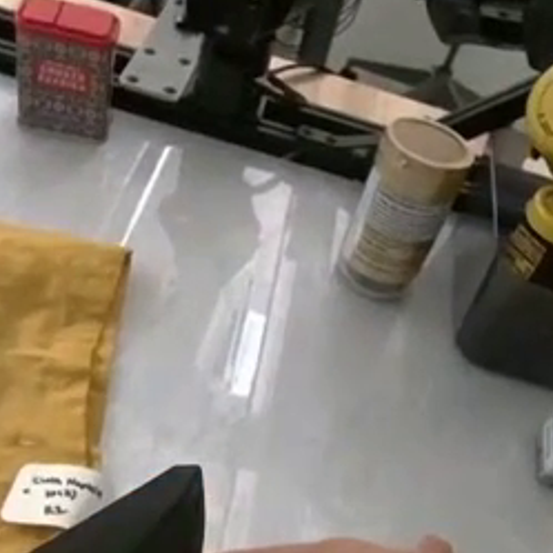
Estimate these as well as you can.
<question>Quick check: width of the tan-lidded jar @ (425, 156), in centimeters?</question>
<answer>The tan-lidded jar @ (425, 156): about 5.5 cm.</answer>
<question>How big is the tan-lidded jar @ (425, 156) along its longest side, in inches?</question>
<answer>That's around 4.7 in.</answer>
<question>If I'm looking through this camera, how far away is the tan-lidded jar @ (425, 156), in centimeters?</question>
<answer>Looks like 43.8 cm.</answer>
